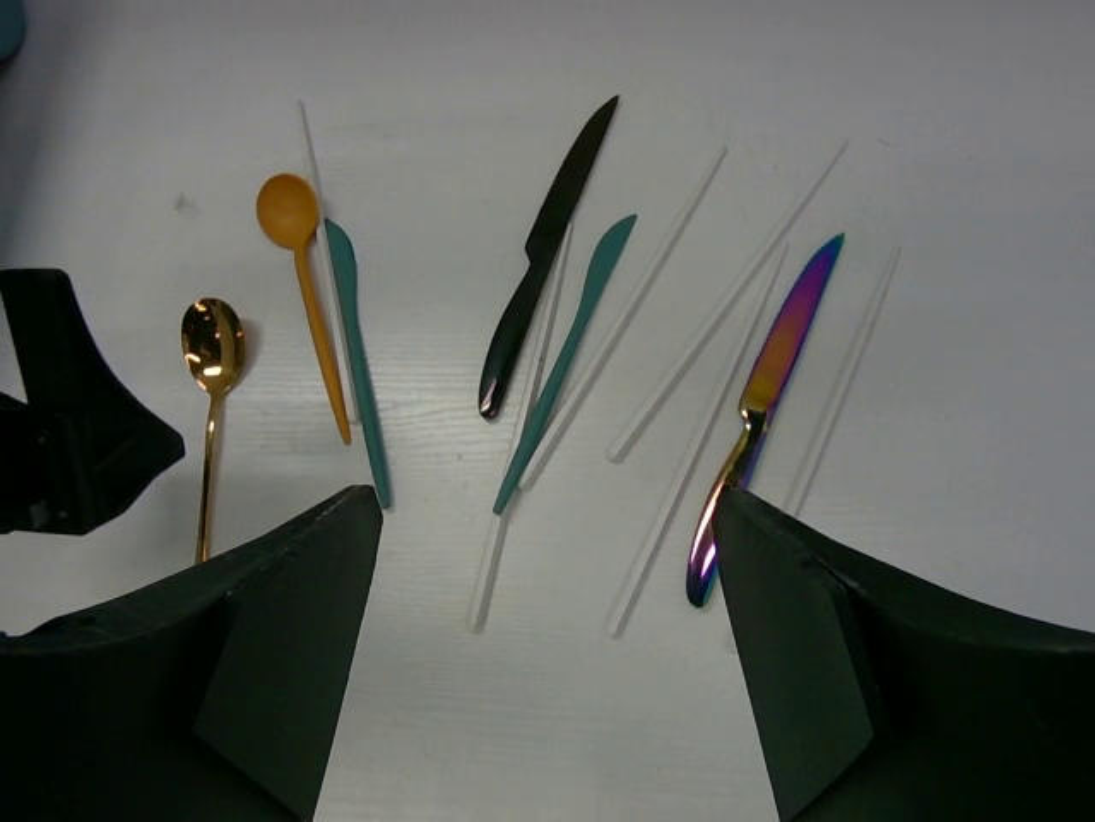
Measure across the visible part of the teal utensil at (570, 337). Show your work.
Physical span ≈ 18.1 cm
Opposite edges: (496, 512), (622, 219)
Apparent span = √((622 − 496)² + (512 − 219)²) = 319 px
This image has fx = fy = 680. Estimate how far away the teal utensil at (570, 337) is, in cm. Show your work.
Distance = focal length × physical span / apparent span = 680 × 18.1 / 319 = 38.6 cm
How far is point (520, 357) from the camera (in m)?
0.374
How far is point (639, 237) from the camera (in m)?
0.385
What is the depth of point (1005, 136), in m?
0.371
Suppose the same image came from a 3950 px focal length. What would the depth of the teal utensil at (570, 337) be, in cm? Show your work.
Distance = focal length × physical span / apparent span = 3950 × 18.1 / 319 = 224.1 cm
